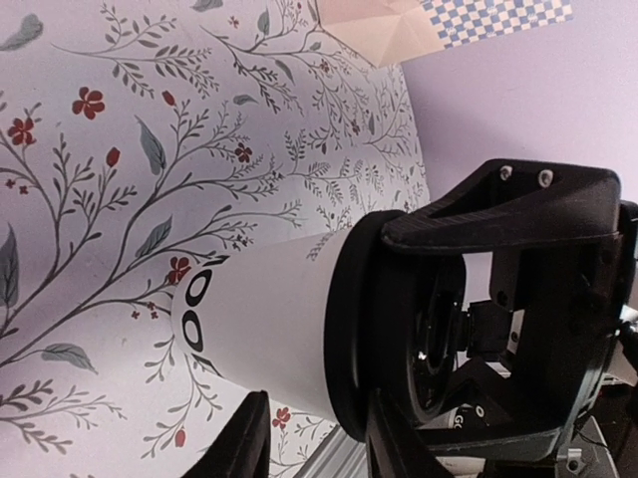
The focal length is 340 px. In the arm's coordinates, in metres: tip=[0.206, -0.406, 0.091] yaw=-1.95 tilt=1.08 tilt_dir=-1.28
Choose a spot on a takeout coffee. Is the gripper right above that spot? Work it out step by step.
Takeout coffee: at (264, 319)
Where the gripper would land: (317, 405)
Gap right in the picture: about 0.005 m (as if seen from straight overhead; perspective puts the point's pixel left of the landing spot)
Gap up in the picture: about 0.025 m
Picture right, in the arm's axes = (cos(yaw), sin(yaw)) = (cos(-1.95), sin(-1.95)) = (-0.370, -0.929)
Picture up, in the arm's axes = (-sin(yaw), cos(yaw)) = (0.929, -0.370)
Move = gap right * picture right + gap up * picture up = 0.005 * (-0.370, -0.929) + 0.025 * (0.929, -0.370) = (0.021, -0.014) m
Goal = tip + move = (0.206, -0.406) + (0.021, -0.014) = (0.227, -0.420) m
Length of the move = sqrt(0.021^2 + (-0.014)^2) = 0.025 m
Lined up (within 0.02 m)? 0.025 >= 0.02, so no
